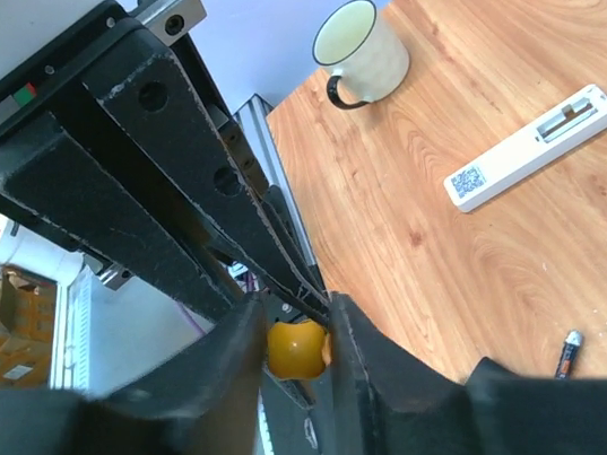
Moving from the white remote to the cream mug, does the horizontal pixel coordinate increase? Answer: No
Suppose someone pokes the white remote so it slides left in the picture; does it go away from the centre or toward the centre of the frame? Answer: Toward the centre
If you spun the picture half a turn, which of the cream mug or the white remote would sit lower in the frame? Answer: The cream mug
